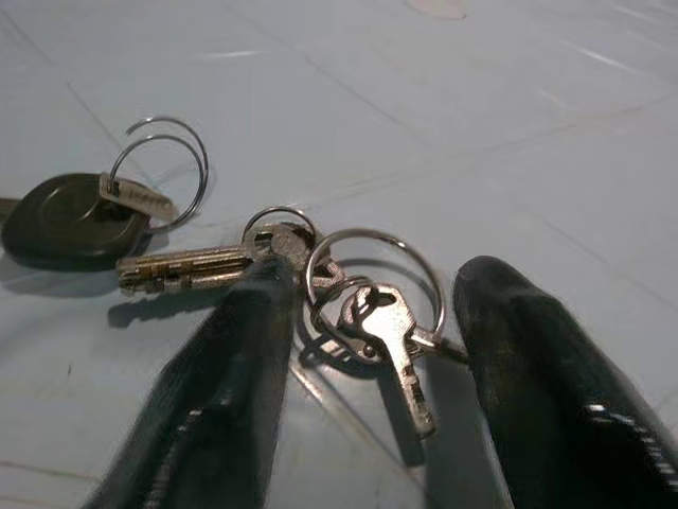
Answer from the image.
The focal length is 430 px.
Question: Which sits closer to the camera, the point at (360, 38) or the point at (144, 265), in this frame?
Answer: the point at (144, 265)

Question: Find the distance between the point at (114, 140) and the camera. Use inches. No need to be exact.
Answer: 5 in

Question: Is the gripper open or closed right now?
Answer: The gripper is open, with a gap between its fingers.

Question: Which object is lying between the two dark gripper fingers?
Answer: A small metal key on a ring is lying between the gripper fingers.

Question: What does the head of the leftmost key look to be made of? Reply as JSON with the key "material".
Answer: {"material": "plastic"}

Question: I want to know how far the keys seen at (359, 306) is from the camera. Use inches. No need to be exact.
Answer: 4 in

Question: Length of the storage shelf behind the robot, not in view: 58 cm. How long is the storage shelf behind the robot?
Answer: 58 cm

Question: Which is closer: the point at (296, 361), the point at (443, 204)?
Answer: the point at (296, 361)

